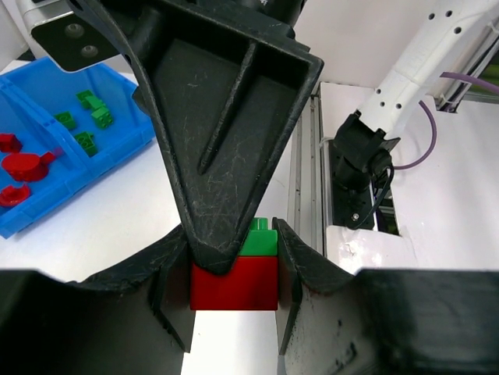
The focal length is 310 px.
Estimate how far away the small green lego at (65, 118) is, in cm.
65.0
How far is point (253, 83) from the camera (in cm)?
11.1
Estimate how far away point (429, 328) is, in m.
0.030
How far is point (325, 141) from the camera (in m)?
0.634
